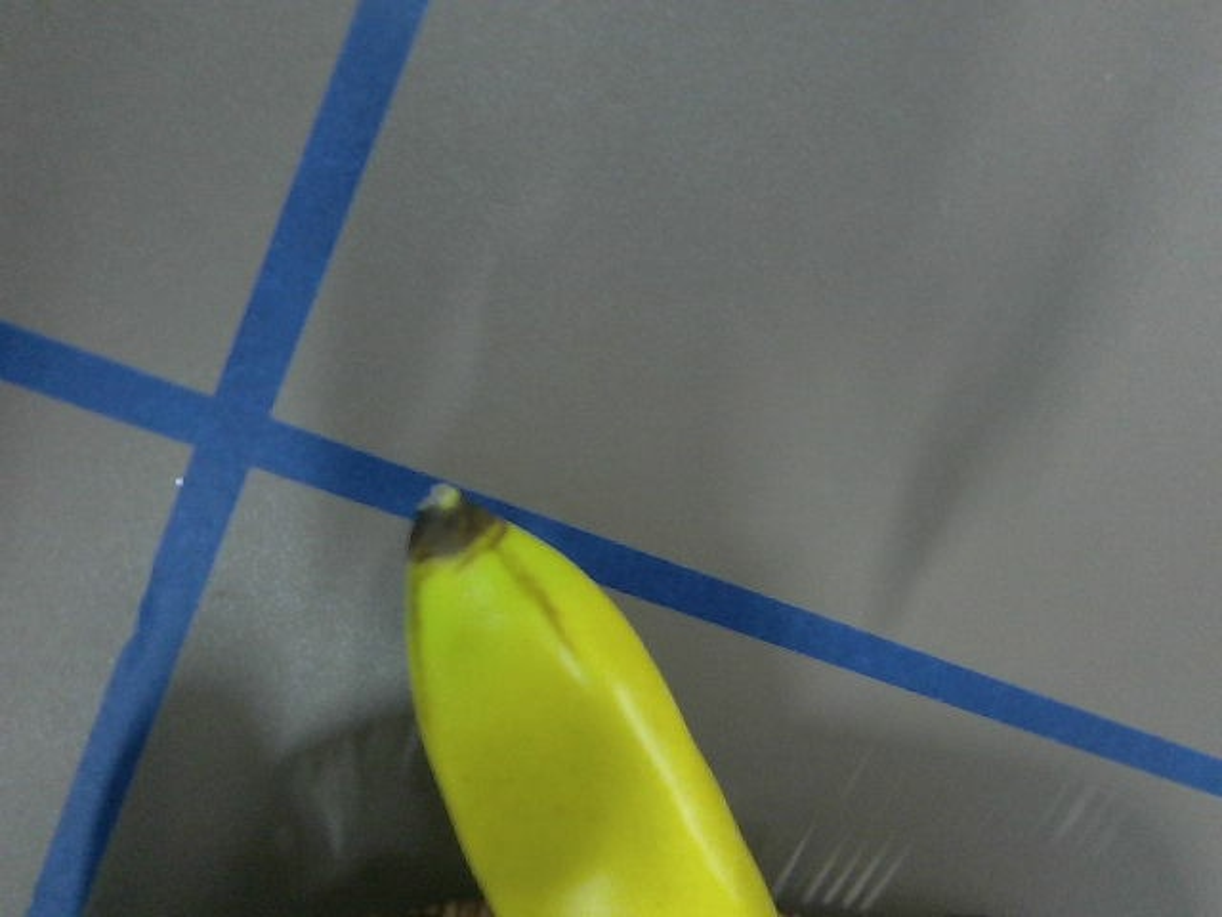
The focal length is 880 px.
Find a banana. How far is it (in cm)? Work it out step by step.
Position in the image: (583, 797)
Endpoints: (438, 781), (659, 676)
Apparent size = √((659 - 438)² + (781 - 676)²) = 245 px
True size ≈ 3.7 cm
Distance from the camera = focal length × true size / apparent size = 880 × 3.7 / 245 = 13.3 cm
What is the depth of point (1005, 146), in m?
0.172
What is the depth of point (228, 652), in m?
0.172
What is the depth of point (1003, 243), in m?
0.178
